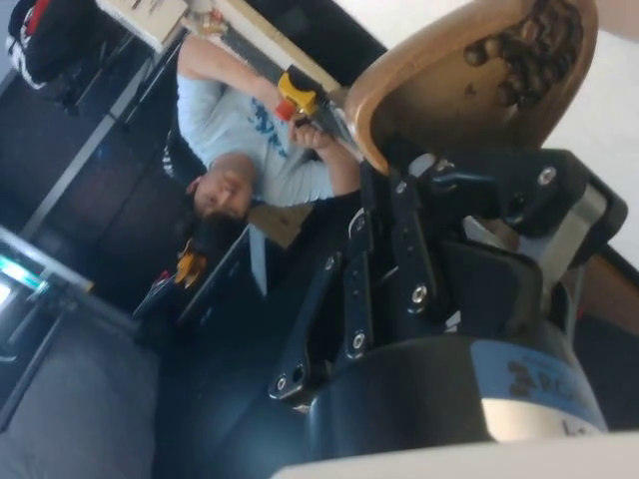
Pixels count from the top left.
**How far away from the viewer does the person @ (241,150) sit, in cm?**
184.2 cm

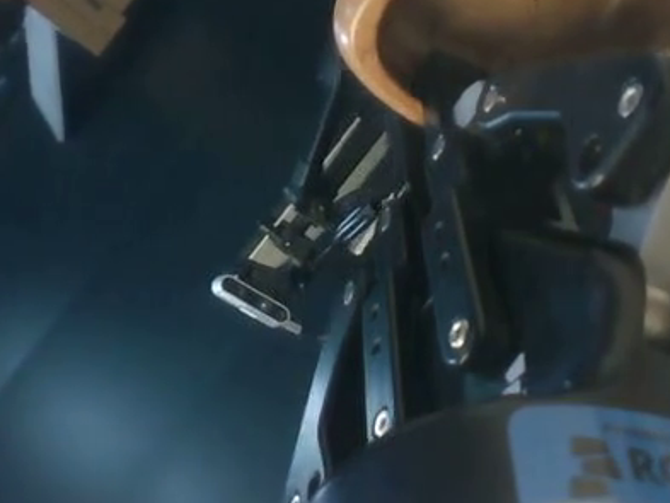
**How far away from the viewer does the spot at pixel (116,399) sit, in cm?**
222.6 cm

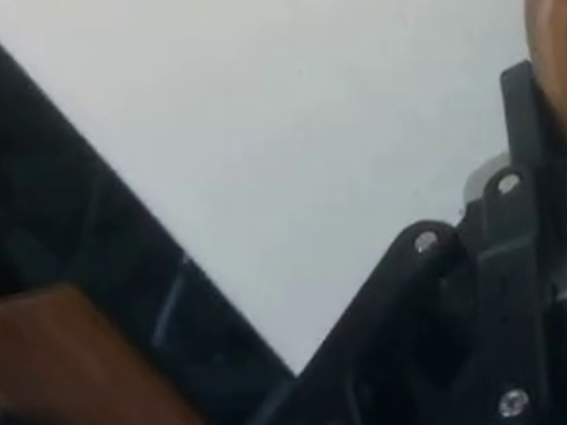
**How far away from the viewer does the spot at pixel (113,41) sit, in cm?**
55.4 cm

